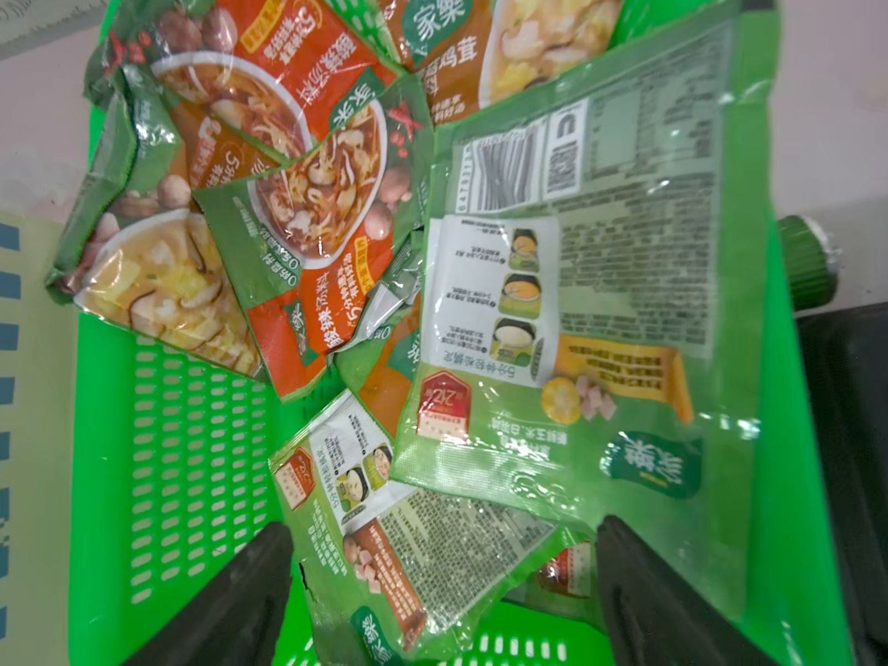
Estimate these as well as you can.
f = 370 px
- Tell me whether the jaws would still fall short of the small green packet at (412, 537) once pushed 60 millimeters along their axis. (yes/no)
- no
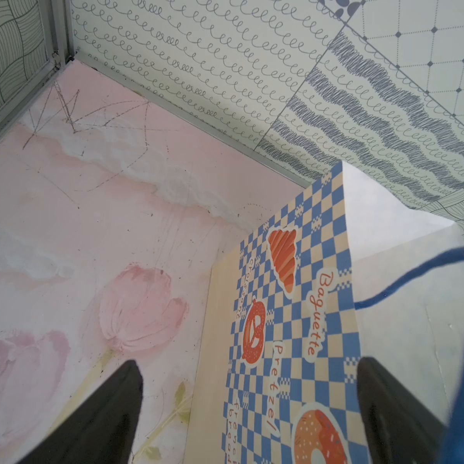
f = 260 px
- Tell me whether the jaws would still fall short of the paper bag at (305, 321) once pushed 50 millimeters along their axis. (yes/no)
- yes
